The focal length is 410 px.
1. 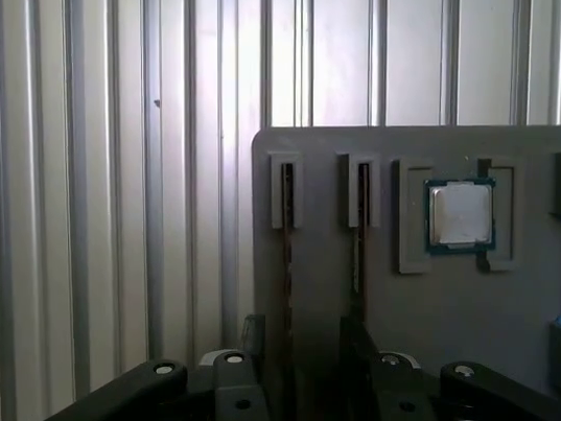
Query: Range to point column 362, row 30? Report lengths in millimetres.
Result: 215 millimeters
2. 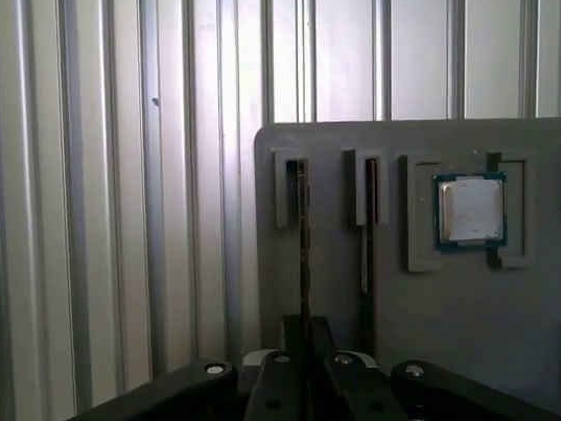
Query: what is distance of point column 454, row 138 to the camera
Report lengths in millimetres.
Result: 207 millimeters
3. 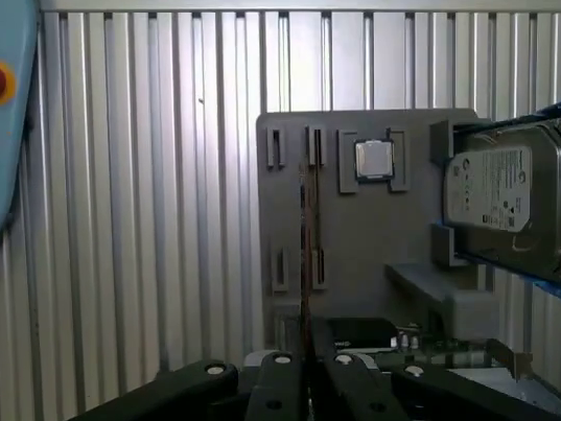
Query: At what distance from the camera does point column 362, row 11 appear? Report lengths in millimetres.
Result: 376 millimeters
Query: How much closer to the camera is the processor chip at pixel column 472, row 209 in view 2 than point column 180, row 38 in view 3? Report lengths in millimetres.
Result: 169 millimeters
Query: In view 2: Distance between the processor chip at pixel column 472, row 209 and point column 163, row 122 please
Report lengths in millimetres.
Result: 158 millimeters
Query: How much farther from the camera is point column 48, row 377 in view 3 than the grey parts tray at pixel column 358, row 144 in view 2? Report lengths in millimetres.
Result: 182 millimeters
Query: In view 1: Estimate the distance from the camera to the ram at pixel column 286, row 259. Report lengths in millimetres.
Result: 212 millimeters
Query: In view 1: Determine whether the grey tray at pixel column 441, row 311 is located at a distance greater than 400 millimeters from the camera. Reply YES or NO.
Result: NO
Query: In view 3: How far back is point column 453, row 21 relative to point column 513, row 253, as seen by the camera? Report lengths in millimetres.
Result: 99 millimeters
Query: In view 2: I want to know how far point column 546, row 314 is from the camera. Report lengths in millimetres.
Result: 219 millimeters
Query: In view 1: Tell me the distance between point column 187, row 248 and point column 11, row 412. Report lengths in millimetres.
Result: 131 millimeters
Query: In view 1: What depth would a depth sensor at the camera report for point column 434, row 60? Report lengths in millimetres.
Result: 218 millimeters
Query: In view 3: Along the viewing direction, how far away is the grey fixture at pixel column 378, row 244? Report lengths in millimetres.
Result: 387 millimeters
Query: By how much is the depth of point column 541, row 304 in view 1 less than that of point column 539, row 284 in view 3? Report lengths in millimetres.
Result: 41 millimeters
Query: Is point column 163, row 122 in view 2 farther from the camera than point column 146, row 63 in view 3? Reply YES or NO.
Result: NO
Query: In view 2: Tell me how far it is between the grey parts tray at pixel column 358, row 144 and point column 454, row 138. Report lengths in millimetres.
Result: 50 millimeters
